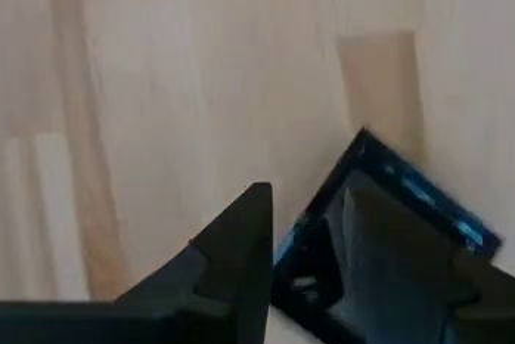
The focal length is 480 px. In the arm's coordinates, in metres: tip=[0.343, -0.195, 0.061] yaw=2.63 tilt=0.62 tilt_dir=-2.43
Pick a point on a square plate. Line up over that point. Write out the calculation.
Square plate: at (390, 242)
Spot straight below the gripper: (268, 219)
Offset right in the image: about 0.002 m
Offset up in the image: about -0.007 m
Image right, in the arm's axes = (cos(yaw), sin(yaw)) = (cos(2.63), sin(2.63)) = (-0.872, 0.490)
Image up, in the arm's axes = (-sin(yaw), cos(yaw)) = (-0.490, -0.872)
Move = offset right * image right + offset up * image up = 0.002 * (-0.872, 0.490) + (-0.007) * (-0.490, -0.872) = (0.002, 0.007) m
Target = tip + move = (0.343, -0.195) + (0.002, 0.007) = (0.345, -0.188) m
Length of the move = sqrt(0.002^2 + 0.007^2) = 0.007 m
Already lined up (within 0.02 m)? 0.007 < 0.02, so yes
